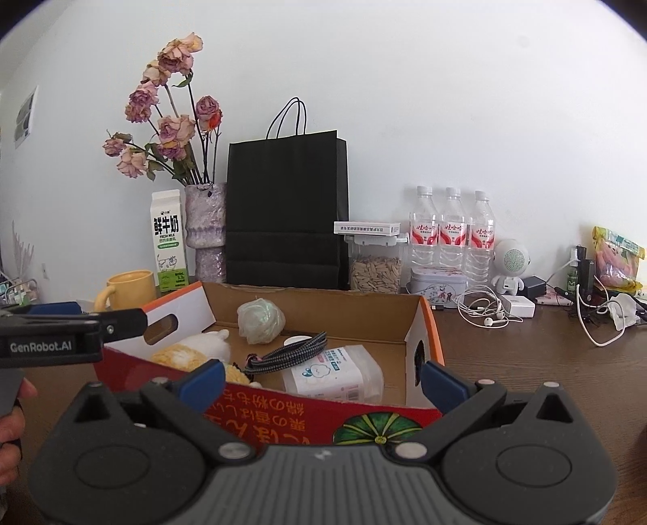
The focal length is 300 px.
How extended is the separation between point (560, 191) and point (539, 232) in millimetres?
121

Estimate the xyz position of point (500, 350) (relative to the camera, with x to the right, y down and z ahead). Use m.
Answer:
(0.246, 0.083, 0.363)

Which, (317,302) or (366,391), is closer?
(366,391)

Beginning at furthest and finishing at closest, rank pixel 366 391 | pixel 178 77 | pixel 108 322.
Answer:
1. pixel 178 77
2. pixel 366 391
3. pixel 108 322

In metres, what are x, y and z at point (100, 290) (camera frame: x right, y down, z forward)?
(-0.919, -0.004, 0.981)

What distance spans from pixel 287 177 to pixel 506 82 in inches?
22.53

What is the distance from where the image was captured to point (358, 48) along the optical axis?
0.54m

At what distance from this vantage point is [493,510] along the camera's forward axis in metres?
0.03

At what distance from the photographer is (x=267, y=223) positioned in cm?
60.3

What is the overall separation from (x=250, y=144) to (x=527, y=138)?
24.87 inches

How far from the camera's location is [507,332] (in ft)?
1.36

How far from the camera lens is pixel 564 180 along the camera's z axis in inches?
19.85

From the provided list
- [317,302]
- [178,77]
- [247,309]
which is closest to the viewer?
[247,309]

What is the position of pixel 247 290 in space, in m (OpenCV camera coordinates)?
(-0.112, -0.002, 0.426)

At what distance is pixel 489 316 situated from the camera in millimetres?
475

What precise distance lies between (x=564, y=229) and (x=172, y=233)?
0.92 metres

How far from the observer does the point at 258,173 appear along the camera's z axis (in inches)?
23.06

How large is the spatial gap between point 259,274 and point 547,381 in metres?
0.56

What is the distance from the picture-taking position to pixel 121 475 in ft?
0.13

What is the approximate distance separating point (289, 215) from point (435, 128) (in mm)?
379

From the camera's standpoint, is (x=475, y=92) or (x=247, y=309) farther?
(x=475, y=92)

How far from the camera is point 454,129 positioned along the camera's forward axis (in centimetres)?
55.1

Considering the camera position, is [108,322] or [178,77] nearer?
[108,322]
